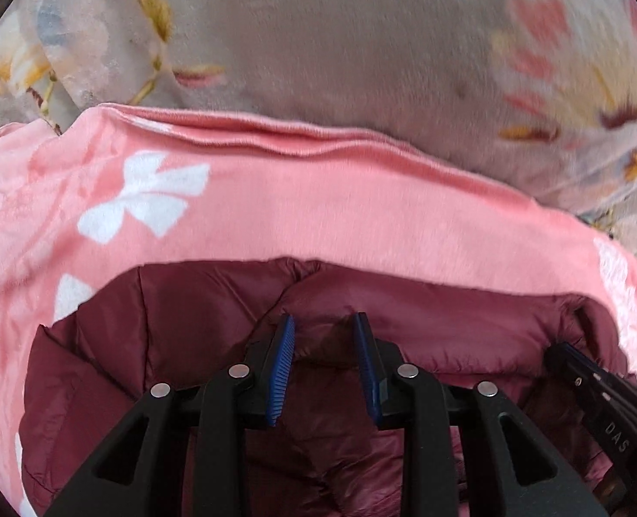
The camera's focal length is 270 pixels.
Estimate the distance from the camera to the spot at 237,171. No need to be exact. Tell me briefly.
Approximately 19 centimetres.
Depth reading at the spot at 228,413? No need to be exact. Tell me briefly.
About 6 centimetres from the camera.
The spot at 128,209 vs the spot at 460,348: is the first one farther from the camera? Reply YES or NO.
YES
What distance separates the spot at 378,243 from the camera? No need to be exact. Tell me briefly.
It's roughly 17 centimetres from the lens.
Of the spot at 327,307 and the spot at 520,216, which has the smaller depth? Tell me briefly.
The spot at 327,307.
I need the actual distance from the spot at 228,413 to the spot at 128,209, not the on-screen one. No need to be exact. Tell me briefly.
Close to 17 centimetres.
